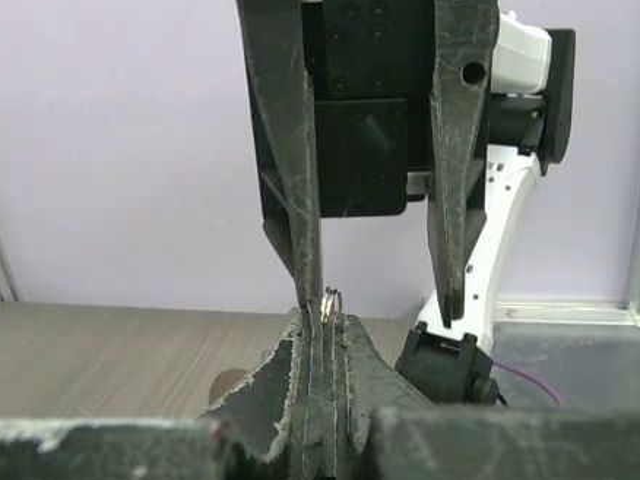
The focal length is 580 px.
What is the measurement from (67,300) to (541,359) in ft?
2.493

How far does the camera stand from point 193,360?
0.771 metres

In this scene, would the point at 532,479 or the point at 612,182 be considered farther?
the point at 612,182

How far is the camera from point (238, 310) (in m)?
0.902

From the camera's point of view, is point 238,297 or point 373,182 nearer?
point 373,182

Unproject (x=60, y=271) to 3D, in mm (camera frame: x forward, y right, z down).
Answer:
(960, -430, 52)

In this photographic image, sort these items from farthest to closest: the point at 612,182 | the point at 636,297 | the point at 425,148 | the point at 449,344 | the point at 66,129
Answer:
1. the point at 66,129
2. the point at 636,297
3. the point at 612,182
4. the point at 449,344
5. the point at 425,148

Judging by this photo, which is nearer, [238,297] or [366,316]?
[366,316]

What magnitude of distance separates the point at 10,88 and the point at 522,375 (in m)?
0.797

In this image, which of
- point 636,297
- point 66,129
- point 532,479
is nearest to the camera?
point 532,479

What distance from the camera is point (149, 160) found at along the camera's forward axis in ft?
2.737

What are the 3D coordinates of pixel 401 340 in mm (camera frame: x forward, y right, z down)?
(772, 110, 136)

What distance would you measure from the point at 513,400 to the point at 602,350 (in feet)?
0.505

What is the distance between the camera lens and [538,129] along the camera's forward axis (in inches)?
20.67

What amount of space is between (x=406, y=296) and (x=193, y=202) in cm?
34.0

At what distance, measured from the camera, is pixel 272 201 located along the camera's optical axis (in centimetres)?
22.2

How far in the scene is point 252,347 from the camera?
0.781 meters

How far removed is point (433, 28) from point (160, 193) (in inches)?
28.05

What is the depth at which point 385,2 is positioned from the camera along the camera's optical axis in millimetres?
194

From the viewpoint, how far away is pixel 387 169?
0.732 ft

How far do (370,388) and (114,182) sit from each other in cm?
84.1

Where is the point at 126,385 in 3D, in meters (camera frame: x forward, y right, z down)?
(0.735, -0.248, 0.186)

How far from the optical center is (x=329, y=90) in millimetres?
210
